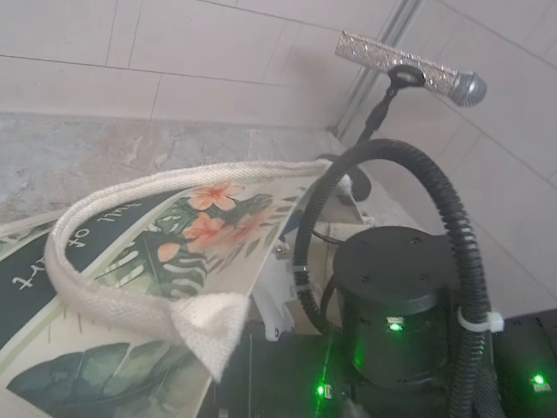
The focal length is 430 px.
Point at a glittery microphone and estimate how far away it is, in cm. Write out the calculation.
Position in the image: (463, 87)
Edge pixels: (336, 46), (484, 95)
Size in the image = √((484 − 336)² + (95 − 46)²) = 156 px
Real size ≈ 23.8 cm
Depth = focal length × real size / size in the image = 430 × 23.8 / 156 = 65.6 cm
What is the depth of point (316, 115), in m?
0.929
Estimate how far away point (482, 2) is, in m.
0.738
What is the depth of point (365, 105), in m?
0.924
